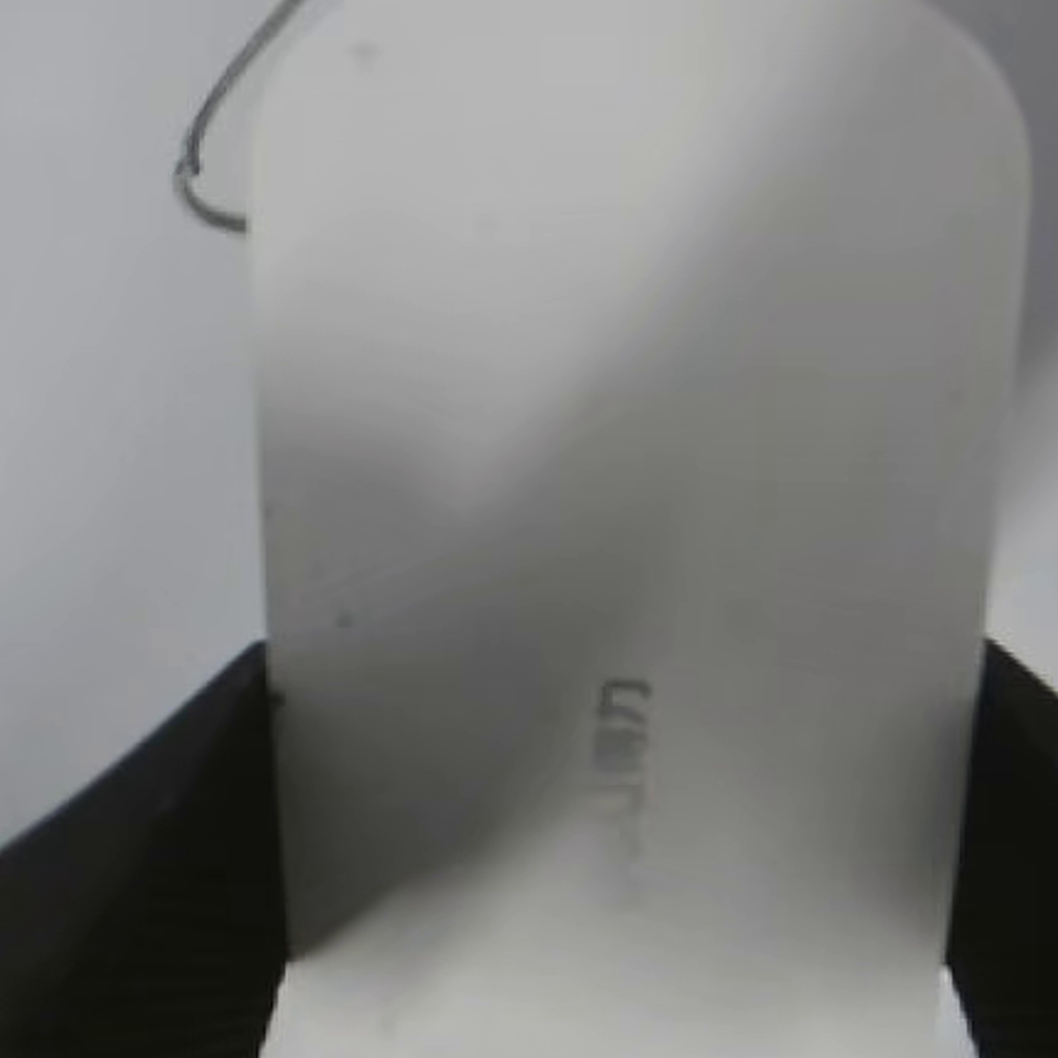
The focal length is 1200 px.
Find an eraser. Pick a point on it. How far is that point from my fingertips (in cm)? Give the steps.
Where the fingertips would meet: at (614, 717), depth ≈ 12.1 cm
Eraser: at (633, 485), depth ≈ 10.5 cm
Forward = object depth − fingertip depth = 10.5 − 12.1 = -1.6 cm
Right of the fingertips ≈ 0.2 cm
Down from the fingertips ≈ -2.4 cm
Straight-line distance = √(forward² + right² + down²) = √((-1.6)² + 0.2² + (-2.4)²) = 2.9 cm
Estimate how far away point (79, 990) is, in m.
0.070
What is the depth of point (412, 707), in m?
0.110
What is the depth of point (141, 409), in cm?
21.3
